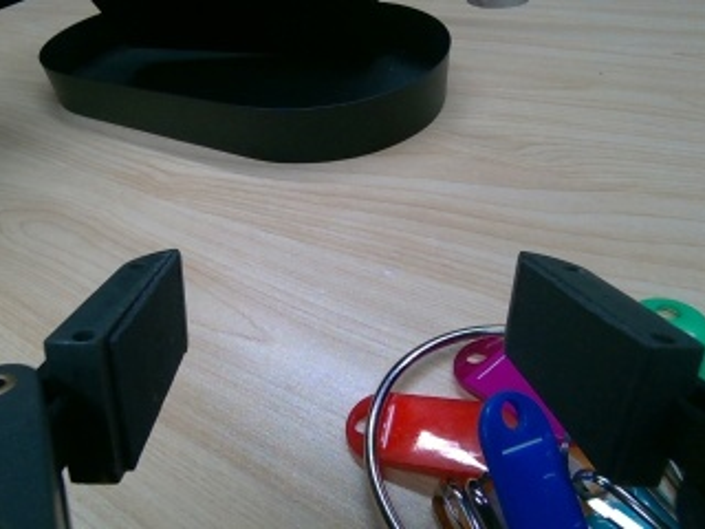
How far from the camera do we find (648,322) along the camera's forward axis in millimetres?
74

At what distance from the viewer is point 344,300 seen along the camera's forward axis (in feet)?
0.59

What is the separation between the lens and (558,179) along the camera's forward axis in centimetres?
22.6

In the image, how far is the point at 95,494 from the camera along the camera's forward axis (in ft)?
0.42

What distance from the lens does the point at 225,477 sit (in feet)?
0.44

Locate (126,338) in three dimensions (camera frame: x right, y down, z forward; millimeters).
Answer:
(-33, 11, 67)

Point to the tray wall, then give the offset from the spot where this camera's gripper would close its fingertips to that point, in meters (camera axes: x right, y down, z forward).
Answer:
[283,122], offset (-0.032, -0.076, 0.119)

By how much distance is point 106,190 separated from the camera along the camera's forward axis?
0.785ft

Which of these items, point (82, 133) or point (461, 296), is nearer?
point (461, 296)

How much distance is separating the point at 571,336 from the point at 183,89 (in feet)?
1.03

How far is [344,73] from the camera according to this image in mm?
320

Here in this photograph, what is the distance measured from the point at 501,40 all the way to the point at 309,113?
192mm

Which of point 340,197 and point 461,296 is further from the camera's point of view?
point 340,197

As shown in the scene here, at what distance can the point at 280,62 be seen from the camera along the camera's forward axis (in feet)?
1.12

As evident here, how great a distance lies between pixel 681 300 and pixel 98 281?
219 millimetres

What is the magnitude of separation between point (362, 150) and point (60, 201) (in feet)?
0.52

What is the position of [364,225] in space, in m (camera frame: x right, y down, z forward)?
(0.005, -0.017, 0.209)

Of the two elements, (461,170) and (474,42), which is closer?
(461,170)
